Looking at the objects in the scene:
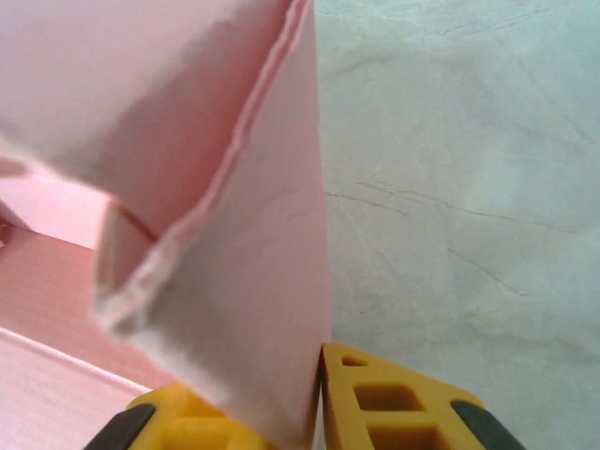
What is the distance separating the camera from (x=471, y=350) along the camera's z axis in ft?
0.39

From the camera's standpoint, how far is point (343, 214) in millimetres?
138

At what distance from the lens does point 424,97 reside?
14.4cm

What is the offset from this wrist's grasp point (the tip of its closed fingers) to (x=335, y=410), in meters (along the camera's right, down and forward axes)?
(0.005, -0.004, -0.031)

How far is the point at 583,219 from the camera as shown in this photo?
0.12 metres

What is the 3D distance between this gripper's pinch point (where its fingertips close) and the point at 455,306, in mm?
61

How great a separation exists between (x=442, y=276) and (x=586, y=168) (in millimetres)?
63

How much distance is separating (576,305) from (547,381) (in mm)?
26

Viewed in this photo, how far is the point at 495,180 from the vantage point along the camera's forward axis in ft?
0.43

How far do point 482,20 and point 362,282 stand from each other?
117 millimetres

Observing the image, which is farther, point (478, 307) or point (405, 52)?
point (405, 52)

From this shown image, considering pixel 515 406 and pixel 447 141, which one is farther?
pixel 447 141

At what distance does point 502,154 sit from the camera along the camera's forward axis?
133mm

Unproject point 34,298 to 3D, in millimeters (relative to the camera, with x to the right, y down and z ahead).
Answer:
(-106, 29, 148)

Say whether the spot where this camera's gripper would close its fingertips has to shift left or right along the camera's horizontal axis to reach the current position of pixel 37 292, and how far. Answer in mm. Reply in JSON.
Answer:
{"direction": "left", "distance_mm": 106}

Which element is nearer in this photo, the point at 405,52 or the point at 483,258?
the point at 483,258

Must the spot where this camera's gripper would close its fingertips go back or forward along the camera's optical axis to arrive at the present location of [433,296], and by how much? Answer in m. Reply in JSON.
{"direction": "forward", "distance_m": 0.033}

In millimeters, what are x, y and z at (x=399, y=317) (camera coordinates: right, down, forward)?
(36, 31, 126)

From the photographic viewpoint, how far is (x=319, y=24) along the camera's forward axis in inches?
6.32

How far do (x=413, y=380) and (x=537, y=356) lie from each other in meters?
0.07

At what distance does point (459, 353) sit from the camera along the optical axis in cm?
12.0

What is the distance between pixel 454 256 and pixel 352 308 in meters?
0.04

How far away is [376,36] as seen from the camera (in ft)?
0.51

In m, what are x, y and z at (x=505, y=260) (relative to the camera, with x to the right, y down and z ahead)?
(0.071, 0.012, 0.124)
